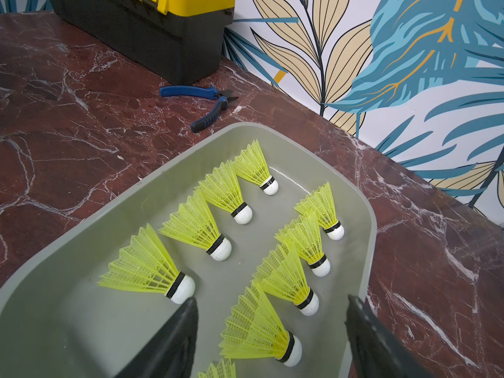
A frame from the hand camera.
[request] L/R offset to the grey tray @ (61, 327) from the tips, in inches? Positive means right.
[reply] -7.3
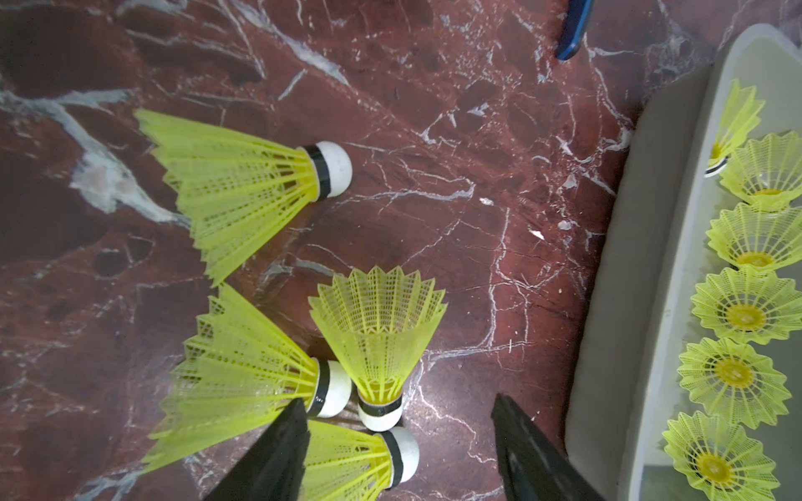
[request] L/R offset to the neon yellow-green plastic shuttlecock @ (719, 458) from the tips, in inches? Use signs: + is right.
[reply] 11.9
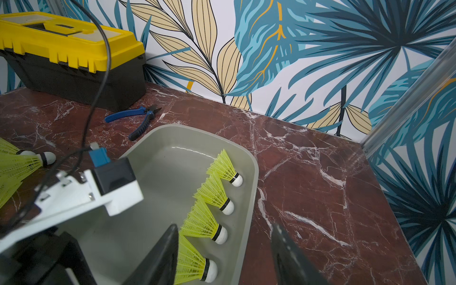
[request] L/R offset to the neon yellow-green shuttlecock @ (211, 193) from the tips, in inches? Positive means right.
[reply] -1.0
